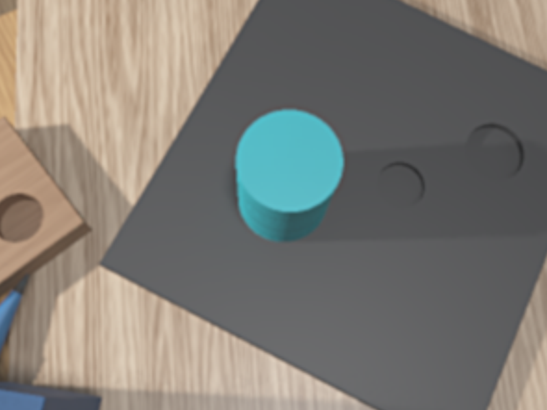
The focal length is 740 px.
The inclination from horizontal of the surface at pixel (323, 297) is 0 degrees.
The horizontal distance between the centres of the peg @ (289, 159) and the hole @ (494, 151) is 0.11 m.
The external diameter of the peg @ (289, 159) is 0.04 m.
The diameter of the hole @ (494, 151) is 0.03 m.
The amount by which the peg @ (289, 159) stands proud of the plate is 0.06 m.
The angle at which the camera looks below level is 76 degrees.
